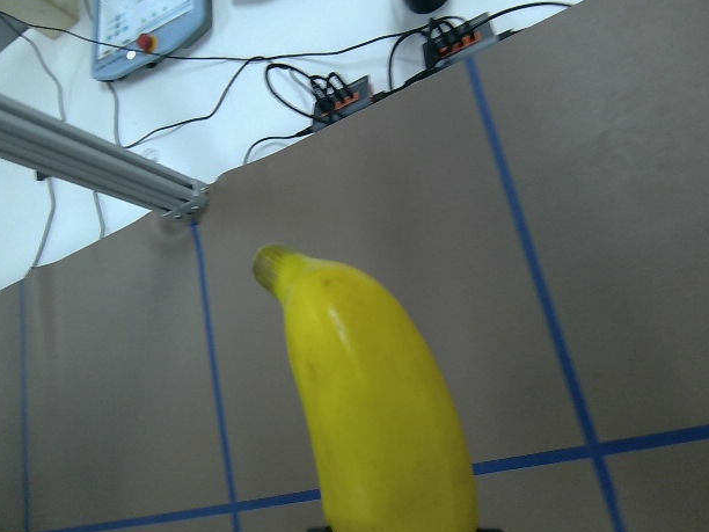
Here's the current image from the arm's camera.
Query: Is distance camera to the point at <525, 158> smaller than 0.76 metres?
Result: Yes
Query: What is the depth value of the point at <501, 132> in m?
Result: 0.527 metres
Query: Depth reading at the point at <323, 55> in m?
Result: 0.800 metres
Query: So how far away from us is the point at <602, 92> in this picture in m?
Result: 0.486 metres
Query: Range to the point at <606, 202> in m?
Result: 0.468 metres
Query: Work out how far the point at <594, 204> is from the camera's viewpoint. Use m.
Result: 0.472 metres
